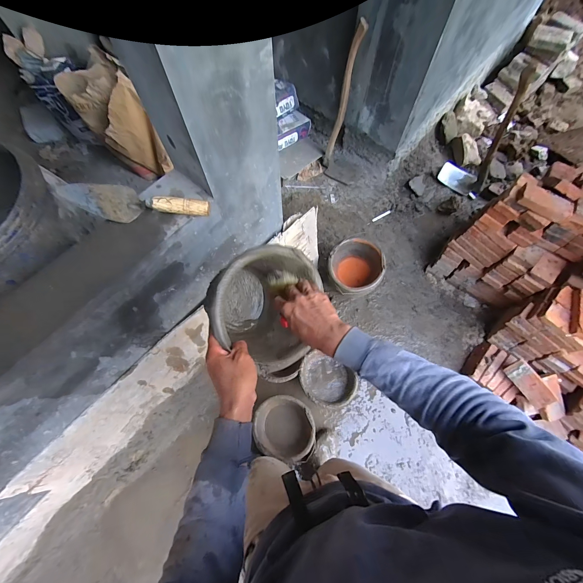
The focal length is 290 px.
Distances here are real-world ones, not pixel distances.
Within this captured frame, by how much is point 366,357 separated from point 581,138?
255.0cm

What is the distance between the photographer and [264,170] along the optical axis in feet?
2.494

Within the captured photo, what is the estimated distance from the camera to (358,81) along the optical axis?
1494 millimetres

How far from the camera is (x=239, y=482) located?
1.265ft

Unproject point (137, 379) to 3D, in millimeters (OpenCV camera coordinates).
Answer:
(-485, 276, 914)

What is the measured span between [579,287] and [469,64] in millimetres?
1387

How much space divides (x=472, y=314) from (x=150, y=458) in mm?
1704

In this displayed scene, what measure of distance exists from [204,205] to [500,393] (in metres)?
1.494

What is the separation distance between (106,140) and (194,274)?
1.384 metres

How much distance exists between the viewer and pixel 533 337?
121.9cm

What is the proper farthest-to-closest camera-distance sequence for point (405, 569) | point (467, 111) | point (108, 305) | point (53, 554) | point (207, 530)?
point (467, 111) → point (53, 554) → point (108, 305) → point (207, 530) → point (405, 569)

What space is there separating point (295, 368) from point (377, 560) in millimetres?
1033

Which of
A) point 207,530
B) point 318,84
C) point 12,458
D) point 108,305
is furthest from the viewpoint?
point 318,84

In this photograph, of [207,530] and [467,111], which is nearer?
[207,530]

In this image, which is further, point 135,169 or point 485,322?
point 135,169

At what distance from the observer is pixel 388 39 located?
1.259 m

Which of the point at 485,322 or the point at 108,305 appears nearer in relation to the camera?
the point at 108,305

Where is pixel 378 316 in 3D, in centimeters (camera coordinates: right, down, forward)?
(46.1, 12.9, 153.3)

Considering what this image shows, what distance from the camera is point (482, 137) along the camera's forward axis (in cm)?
200.1

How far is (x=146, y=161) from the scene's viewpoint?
1.750 meters

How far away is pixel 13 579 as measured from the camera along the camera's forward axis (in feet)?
3.632

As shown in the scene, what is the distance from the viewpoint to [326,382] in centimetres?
131.5

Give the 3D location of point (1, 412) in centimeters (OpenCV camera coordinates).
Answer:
(-58.5, 24.3, 58.7)
